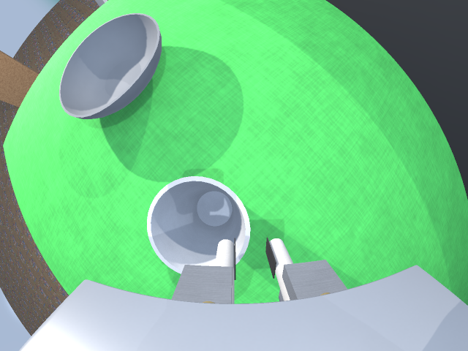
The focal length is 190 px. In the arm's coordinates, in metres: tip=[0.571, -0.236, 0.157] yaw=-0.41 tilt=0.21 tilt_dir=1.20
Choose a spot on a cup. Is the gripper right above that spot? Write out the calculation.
Cup: pixel (196, 222)
Going straight down, the gripper lands at: (243, 214)
Offset right in the image ≈ -0.053 m
Offset up in the image ≈ -0.006 m
Image right, in the arm's axes = (cos(yaw), sin(yaw)) = (cos(-0.41), sin(-0.41)) = (0.917, -0.399)
Image up, in the arm's axes = (-sin(yaw), cos(yaw)) = (0.399, 0.917)
Move = offset right × image right + offset up × image up = -0.053 × (0.917, -0.399) + (-0.006) × (0.399, 0.917) = (-0.051, 0.016) m
Target = tip + move = (0.571, -0.236) + (-0.051, 0.016) = (0.520, -0.220) m
Length of the move = √((-0.051)² + 0.016²) = 0.053 m
Lined up (within 0.02 m)? 0.053 ≥ 0.02, so no
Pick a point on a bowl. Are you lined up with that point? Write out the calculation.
Bowl: pixel (111, 66)
Going straight down, the gripper lands at: (243, 214)
Offset right in the image ≈ -0.212 m
Offset up in the image ≈ 0.226 m
Image right, in the arm's axes = (cos(yaw), sin(yaw)) = (cos(-0.41), sin(-0.41)) = (0.917, -0.399)
Image up, in the arm's axes = (-sin(yaw), cos(yaw)) = (0.399, 0.917)
Move = offset right × image right + offset up × image up = -0.212 × (0.917, -0.399) + 0.226 × (0.399, 0.917) = (-0.104, 0.292) m
Target = tip + move = (0.571, -0.236) + (-0.104, 0.292) = (0.467, 0.056) m
Length of the move = √((-0.104)² + 0.292²) = 0.310 m
Lined up (within 0.02 m)? 0.310 ≥ 0.02, so no
